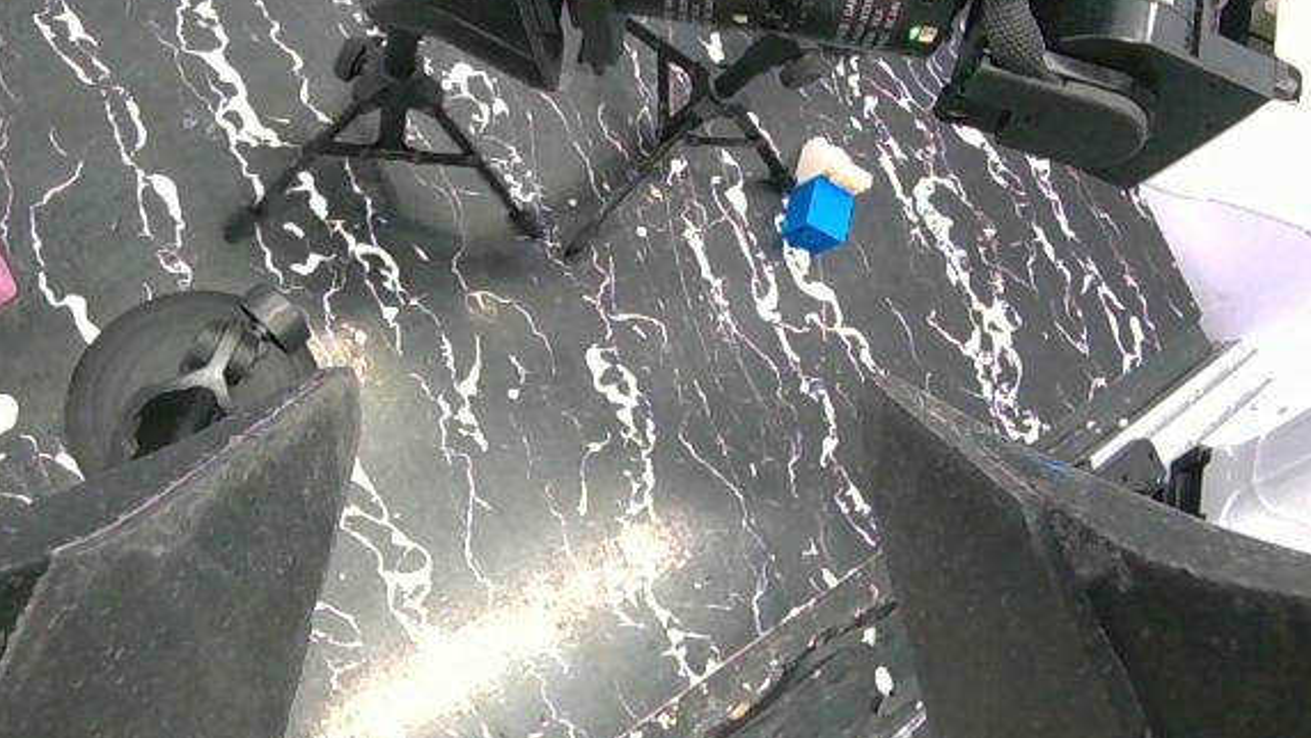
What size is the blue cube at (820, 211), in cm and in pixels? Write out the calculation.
True size ≈ 5.0 cm
Endpoints: (811, 250), (829, 179)
Size in pixels = √((829 − 811)² + (250 − 179)²) = 73 px
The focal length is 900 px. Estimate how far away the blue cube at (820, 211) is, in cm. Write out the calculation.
Depth = focal length × true size ÷ size in pixels = 900 × 5.0 ÷ 73 = 61.6 cm
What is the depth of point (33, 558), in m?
0.072
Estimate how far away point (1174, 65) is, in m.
0.245
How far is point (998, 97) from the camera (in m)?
0.262
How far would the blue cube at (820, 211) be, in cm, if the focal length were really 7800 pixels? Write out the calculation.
Depth = focal length × true size ÷ size in pixels = 7800 × 5.0 ÷ 73 = 534.2 cm
